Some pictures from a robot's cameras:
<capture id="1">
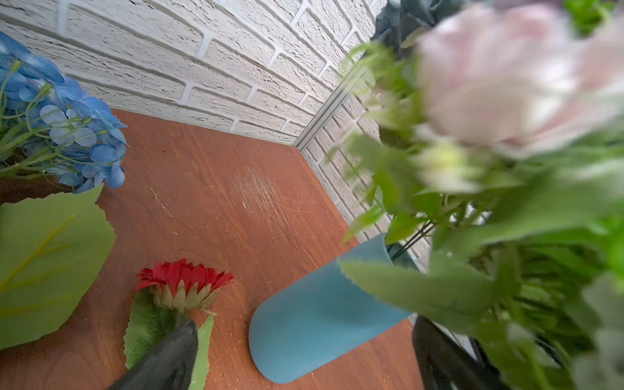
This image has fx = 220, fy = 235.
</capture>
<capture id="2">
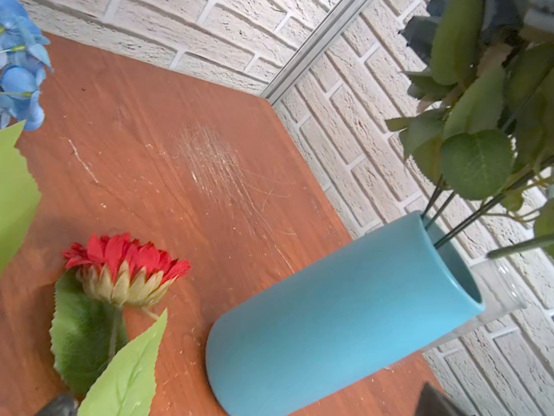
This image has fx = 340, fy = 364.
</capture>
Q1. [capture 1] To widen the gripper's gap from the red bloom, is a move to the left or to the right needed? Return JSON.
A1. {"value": "right"}

